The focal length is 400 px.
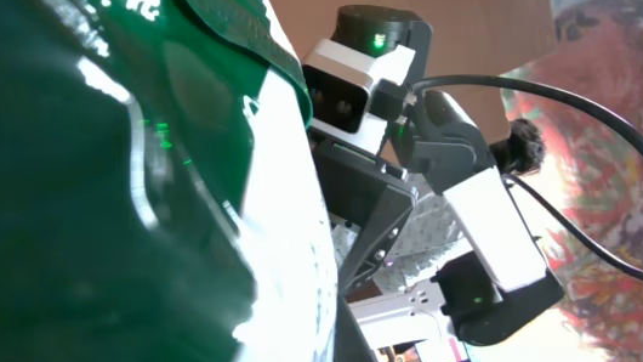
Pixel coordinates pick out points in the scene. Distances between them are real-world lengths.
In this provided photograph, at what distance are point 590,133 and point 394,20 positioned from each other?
3146 millimetres

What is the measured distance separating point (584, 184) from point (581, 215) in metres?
0.251

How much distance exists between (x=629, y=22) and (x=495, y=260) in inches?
114.80

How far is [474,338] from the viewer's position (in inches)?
18.39

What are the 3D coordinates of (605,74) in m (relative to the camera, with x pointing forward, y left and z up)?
(2.622, -1.862, 0.697)

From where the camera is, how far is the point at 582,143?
2837 mm

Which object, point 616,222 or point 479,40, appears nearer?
point 479,40

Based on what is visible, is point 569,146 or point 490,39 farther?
point 569,146

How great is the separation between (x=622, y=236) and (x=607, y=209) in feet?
0.845

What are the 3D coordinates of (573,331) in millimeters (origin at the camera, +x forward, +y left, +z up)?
(3268, -2047, -1220)

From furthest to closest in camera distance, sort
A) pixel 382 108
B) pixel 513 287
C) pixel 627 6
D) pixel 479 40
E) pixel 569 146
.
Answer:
1. pixel 569 146
2. pixel 627 6
3. pixel 479 40
4. pixel 513 287
5. pixel 382 108

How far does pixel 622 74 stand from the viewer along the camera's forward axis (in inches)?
102.81

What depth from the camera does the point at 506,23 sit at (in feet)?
3.001

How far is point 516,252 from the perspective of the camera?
41.3cm

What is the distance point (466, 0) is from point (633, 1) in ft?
7.664

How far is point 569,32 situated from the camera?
2556mm

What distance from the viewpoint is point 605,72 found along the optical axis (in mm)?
2617

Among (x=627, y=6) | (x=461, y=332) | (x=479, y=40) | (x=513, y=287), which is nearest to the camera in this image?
(x=513, y=287)

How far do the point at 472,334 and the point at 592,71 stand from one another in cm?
283.5

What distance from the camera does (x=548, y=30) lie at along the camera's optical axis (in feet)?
3.040

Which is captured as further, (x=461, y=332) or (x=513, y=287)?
(x=461, y=332)

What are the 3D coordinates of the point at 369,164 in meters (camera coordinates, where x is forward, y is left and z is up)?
(0.236, -0.028, 0.010)

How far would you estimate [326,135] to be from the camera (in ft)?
0.783
